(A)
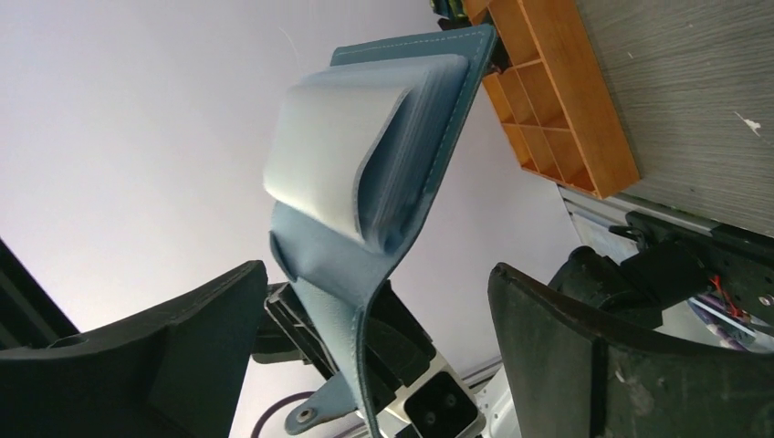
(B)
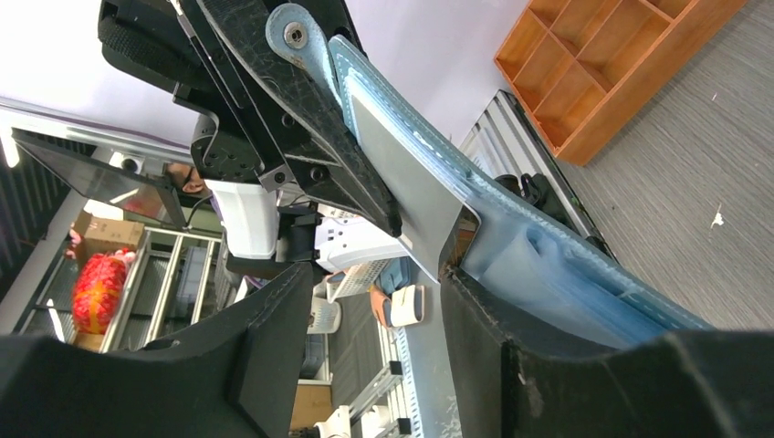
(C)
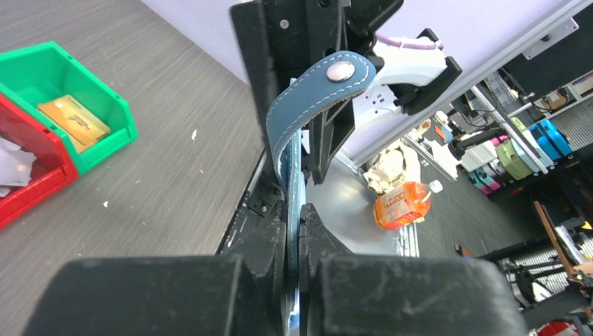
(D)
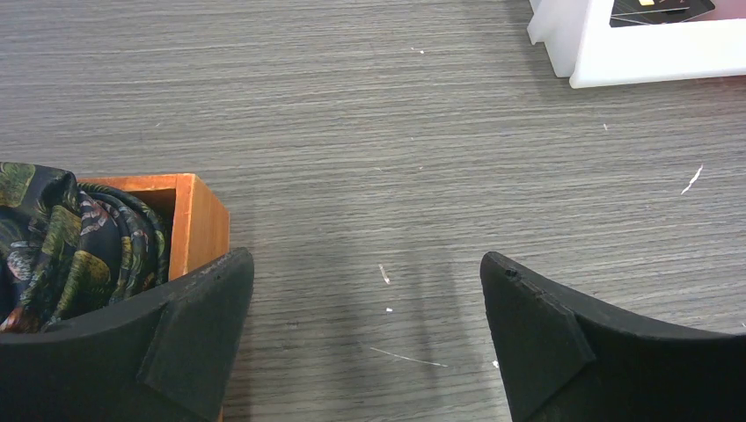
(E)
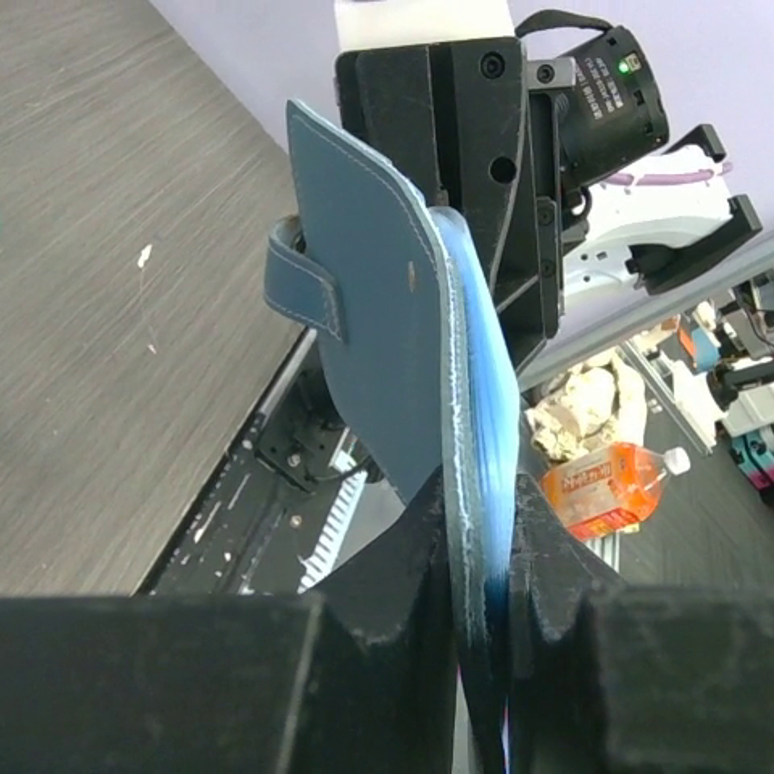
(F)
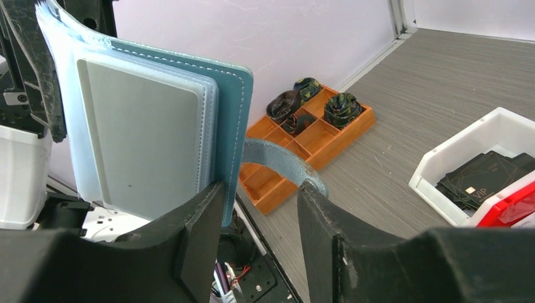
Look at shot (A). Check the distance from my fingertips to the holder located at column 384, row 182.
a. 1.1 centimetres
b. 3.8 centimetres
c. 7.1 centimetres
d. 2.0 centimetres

b

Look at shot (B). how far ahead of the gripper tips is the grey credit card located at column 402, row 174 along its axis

0.9 centimetres.

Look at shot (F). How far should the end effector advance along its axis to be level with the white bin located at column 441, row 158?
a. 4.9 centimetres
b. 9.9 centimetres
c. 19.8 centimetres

c

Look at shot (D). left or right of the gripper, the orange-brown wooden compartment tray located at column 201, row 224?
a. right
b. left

b

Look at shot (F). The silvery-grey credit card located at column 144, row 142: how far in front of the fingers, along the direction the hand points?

0.9 centimetres.

